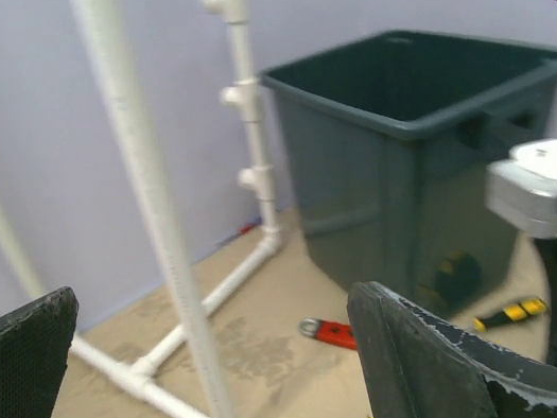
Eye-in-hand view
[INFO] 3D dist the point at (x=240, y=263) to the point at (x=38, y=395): 30 inches
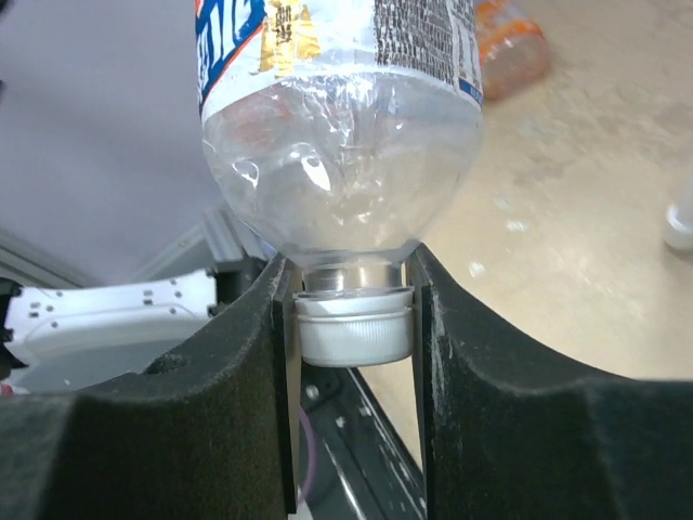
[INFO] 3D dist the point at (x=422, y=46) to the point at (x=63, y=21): 21 inches
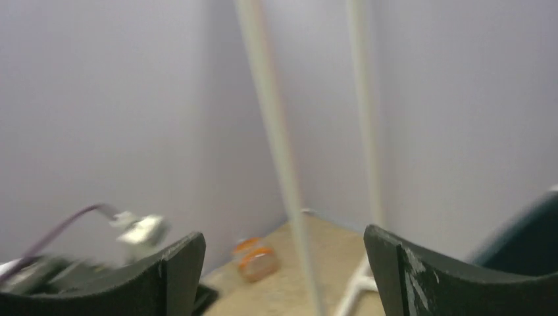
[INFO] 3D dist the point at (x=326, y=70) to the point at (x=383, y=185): 14 inches
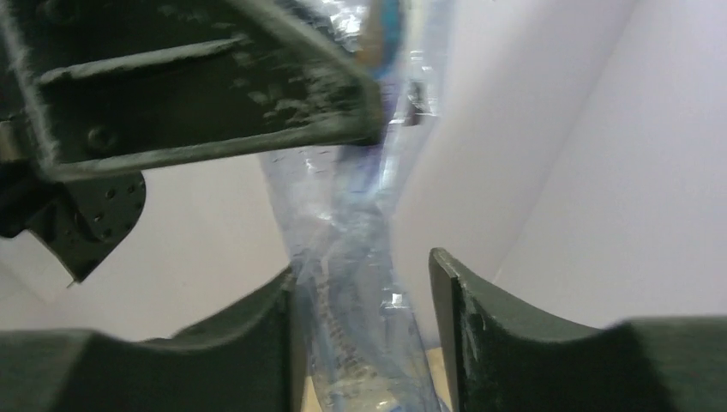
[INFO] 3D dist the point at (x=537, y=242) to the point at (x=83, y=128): 31 inches
